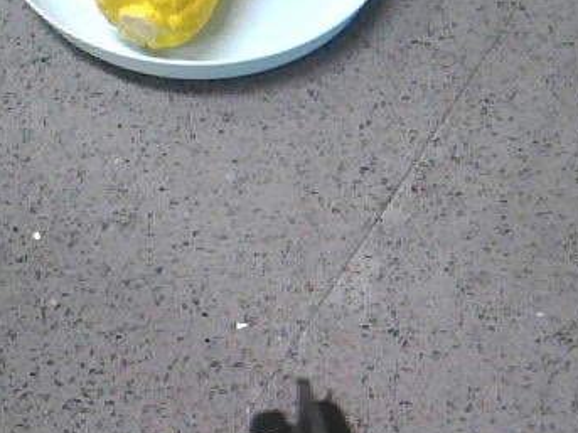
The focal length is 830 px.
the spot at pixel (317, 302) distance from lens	31.2 cm
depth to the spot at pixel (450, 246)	32.8 cm
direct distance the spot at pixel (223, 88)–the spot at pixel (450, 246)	12.1 cm
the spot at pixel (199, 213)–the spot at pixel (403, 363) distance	9.9 cm
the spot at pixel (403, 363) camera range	30.0 cm
